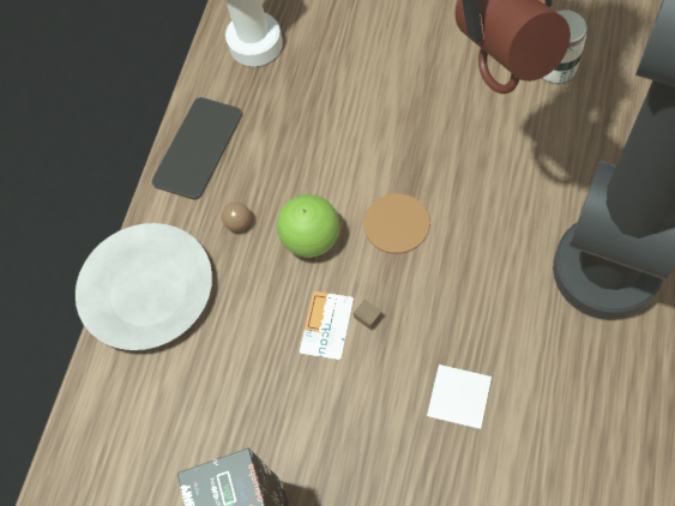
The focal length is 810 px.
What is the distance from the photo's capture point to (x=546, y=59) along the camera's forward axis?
789 mm

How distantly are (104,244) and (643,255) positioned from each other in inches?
27.09

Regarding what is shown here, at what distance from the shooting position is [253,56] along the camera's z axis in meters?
1.211

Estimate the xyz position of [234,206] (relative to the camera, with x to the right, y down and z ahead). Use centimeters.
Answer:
(-13.7, -6.2, 109.2)

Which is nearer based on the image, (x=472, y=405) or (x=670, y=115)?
(x=670, y=115)

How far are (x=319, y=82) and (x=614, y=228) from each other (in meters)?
0.528

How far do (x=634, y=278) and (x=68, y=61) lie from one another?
1.659 meters

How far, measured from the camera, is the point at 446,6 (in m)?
1.251

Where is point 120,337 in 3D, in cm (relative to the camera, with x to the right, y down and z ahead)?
(-27.7, 10.8, 105.5)

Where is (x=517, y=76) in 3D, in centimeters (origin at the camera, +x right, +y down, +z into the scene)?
(17.6, -17.4, 78.7)

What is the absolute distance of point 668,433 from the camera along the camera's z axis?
95.1 centimetres

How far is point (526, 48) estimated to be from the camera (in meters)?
0.771

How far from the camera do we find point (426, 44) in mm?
1224

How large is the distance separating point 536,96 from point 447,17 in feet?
0.640

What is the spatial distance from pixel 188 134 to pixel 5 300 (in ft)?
2.994

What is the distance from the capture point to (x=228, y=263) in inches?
43.39

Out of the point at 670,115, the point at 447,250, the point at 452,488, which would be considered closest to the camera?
the point at 670,115

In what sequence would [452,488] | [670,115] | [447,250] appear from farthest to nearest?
1. [447,250]
2. [452,488]
3. [670,115]

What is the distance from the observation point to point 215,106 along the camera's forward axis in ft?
3.942

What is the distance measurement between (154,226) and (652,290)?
2.157 feet

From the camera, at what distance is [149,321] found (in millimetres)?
1073

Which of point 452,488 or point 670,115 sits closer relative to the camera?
point 670,115
